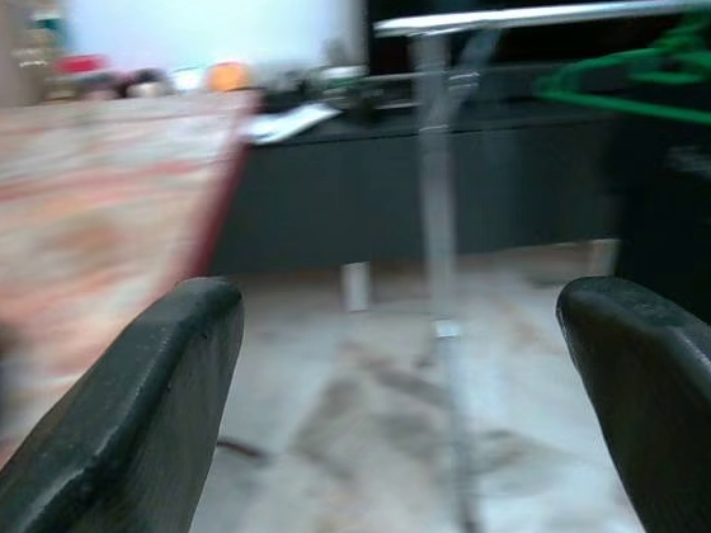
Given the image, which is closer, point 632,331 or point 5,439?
point 632,331

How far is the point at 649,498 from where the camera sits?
73mm

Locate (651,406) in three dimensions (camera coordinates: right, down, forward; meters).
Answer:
(0.042, 0.020, 0.071)

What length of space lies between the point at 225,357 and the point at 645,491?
72 mm

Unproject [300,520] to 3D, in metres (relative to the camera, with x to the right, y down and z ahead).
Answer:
(-0.103, 0.480, 0.961)

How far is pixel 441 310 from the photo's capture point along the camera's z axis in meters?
0.903

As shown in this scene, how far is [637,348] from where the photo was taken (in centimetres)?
7.3

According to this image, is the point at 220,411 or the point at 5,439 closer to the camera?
the point at 220,411

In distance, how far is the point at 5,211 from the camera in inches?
17.27

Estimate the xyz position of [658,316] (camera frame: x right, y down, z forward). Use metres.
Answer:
(0.045, 0.007, 0.074)

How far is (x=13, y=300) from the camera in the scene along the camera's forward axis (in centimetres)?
32.1

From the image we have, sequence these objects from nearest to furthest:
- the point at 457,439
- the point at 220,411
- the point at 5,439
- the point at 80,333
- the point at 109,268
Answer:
the point at 220,411 → the point at 5,439 → the point at 80,333 → the point at 109,268 → the point at 457,439

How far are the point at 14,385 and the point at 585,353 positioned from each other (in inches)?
10.49

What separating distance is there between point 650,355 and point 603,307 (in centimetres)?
1.5

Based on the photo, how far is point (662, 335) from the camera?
7.0 centimetres

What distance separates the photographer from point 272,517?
3.179 feet

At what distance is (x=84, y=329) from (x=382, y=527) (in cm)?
81.5

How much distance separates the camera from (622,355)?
78 mm

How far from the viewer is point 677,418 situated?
65mm

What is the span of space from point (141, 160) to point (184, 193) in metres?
0.120

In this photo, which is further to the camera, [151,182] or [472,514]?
[472,514]

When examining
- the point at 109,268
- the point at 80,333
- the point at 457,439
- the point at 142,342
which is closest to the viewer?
the point at 142,342

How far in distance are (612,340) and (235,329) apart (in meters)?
0.068
